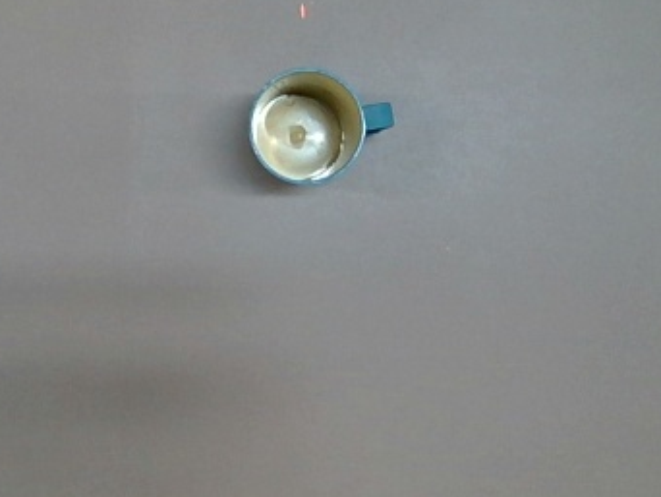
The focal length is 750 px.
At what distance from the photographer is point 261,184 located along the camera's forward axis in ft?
2.034

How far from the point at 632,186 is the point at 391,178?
20.2cm

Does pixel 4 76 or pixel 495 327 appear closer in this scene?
pixel 4 76

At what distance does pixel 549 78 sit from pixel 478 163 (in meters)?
0.090

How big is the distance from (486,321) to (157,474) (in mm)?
310

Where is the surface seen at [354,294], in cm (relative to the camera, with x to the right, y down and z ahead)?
(1.9, 3.9, 63.6)

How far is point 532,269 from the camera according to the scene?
0.648m

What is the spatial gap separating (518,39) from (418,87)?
9.0 centimetres

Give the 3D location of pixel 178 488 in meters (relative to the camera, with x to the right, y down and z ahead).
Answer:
(-0.132, 0.208, 0.636)

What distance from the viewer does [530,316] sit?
65.1 centimetres

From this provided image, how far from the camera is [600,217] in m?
0.649

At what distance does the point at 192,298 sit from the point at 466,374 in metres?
0.242

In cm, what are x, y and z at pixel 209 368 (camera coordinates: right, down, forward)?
(-10.3, 10.2, 62.9)

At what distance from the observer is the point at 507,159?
63.7 centimetres

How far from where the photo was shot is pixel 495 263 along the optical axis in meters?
0.644

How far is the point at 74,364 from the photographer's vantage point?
0.618m

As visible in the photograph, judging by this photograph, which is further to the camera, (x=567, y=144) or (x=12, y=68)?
(x=567, y=144)

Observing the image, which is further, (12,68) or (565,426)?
(565,426)

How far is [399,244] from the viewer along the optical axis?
635mm

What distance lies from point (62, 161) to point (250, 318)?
0.204 meters

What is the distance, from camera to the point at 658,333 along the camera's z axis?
66.3cm
